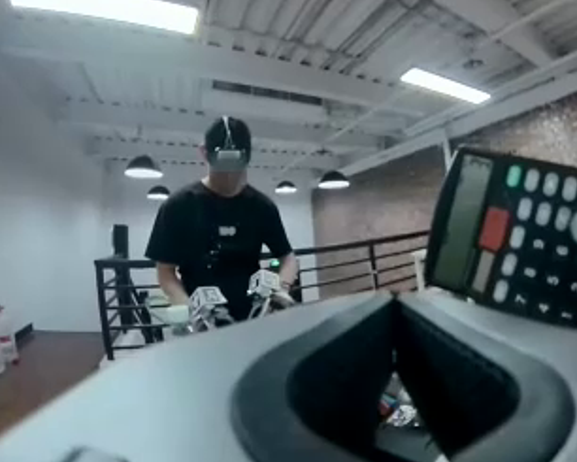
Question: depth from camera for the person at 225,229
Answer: approximately 44.5 in

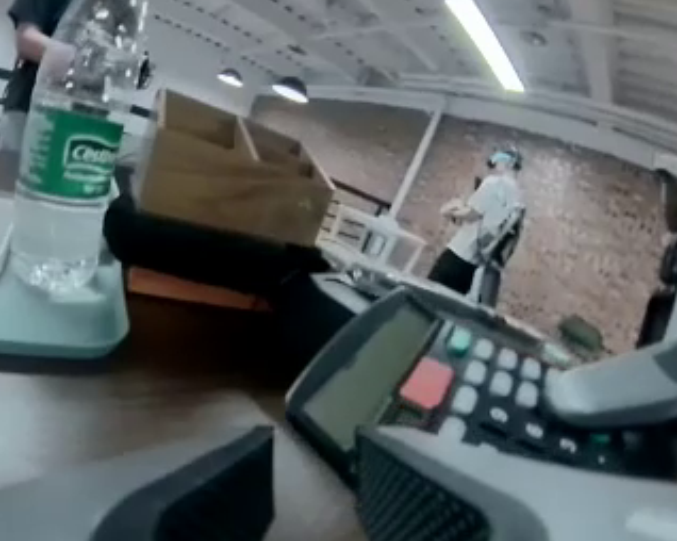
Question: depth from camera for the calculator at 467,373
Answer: approximately 5.7 in

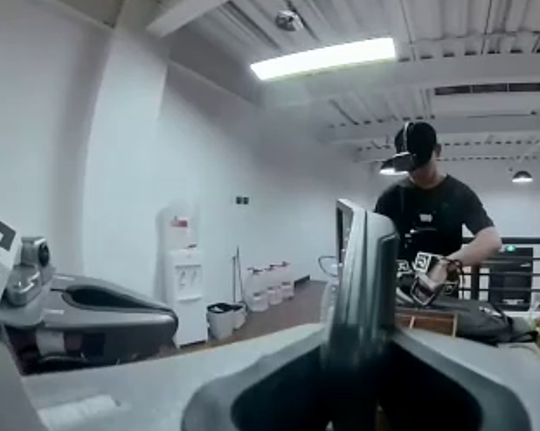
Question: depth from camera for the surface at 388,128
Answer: approximately 159.7 in

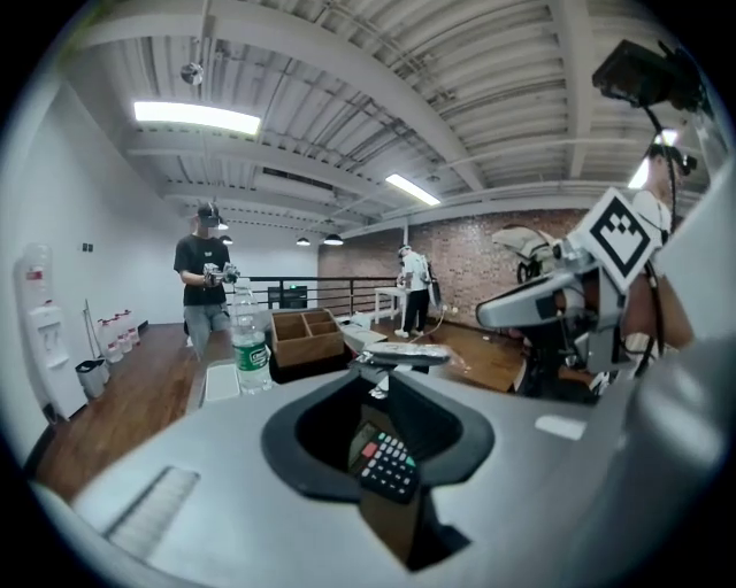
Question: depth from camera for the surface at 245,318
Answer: approximately 14.5 in

